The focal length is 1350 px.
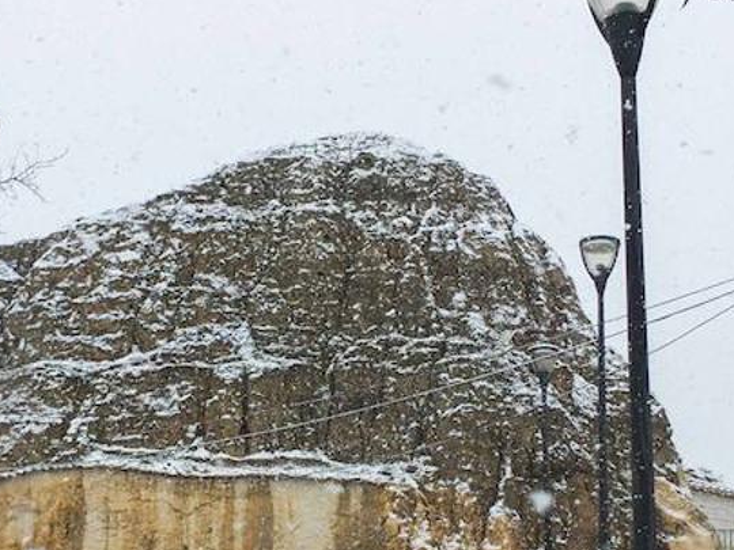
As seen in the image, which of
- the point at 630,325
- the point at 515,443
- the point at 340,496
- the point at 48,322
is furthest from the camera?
the point at 48,322

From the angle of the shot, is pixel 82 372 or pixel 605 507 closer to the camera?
pixel 605 507

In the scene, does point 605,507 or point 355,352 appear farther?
point 355,352

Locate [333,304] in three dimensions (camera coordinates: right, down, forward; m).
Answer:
(-1.18, 1.07, 48.12)

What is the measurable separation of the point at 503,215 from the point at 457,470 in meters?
16.0

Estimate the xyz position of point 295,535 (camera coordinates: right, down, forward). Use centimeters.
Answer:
(-183, 668, 3424)

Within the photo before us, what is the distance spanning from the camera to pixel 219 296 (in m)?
48.7

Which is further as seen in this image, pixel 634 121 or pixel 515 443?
pixel 515 443

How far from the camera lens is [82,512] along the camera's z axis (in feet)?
111

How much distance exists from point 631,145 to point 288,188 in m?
46.2

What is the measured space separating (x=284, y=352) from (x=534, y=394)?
28.4 feet

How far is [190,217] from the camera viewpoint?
2065 inches

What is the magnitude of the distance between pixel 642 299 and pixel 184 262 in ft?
144

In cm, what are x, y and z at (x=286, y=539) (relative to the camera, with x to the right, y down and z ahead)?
(-207, 677, 3416)

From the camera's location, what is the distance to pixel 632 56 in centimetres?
772

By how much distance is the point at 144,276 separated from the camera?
50167 mm

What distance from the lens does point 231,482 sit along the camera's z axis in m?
34.3

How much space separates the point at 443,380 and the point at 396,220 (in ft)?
30.3

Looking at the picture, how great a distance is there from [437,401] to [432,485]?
517 centimetres

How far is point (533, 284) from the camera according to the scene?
50.5 metres

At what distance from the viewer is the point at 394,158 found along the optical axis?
5449 centimetres

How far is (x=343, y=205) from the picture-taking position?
5232cm

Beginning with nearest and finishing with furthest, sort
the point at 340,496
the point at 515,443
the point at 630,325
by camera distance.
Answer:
the point at 630,325 → the point at 340,496 → the point at 515,443
